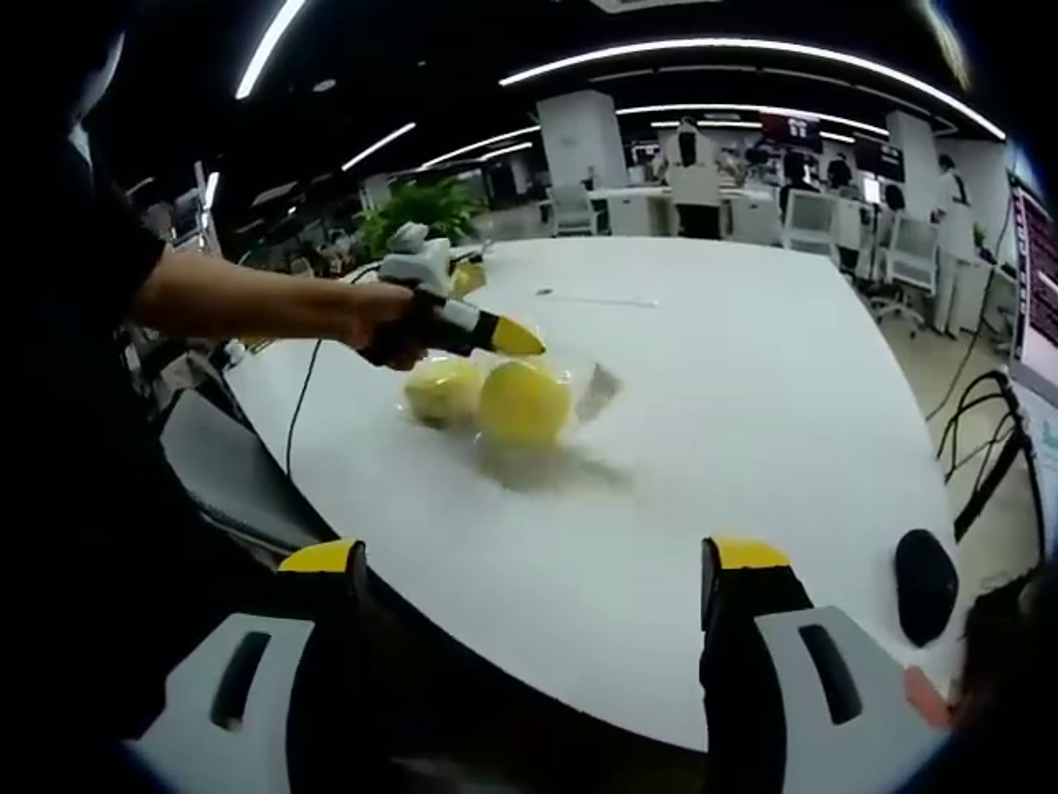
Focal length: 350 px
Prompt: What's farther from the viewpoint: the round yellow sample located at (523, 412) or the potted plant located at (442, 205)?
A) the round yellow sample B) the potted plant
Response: B)

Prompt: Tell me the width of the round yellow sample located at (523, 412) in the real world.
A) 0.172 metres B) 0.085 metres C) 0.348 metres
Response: B)

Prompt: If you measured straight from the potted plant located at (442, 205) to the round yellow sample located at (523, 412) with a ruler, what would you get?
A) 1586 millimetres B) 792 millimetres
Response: B)

